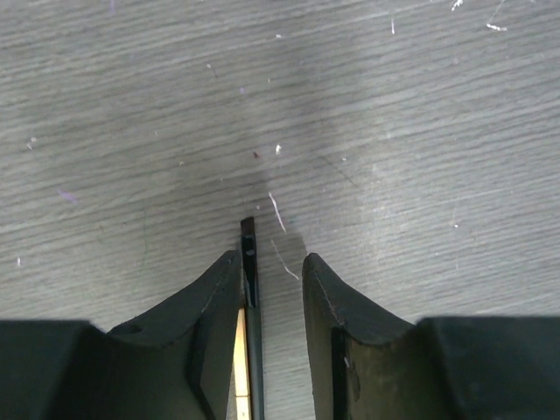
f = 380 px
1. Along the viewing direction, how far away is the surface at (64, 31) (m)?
Around 0.136m
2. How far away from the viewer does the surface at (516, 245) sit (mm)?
Around 161mm
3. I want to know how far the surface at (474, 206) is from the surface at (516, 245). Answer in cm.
Around 2.7cm
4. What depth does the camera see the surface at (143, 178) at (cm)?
Around 14.7cm
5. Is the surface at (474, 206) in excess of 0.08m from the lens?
Yes
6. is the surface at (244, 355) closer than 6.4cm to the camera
No
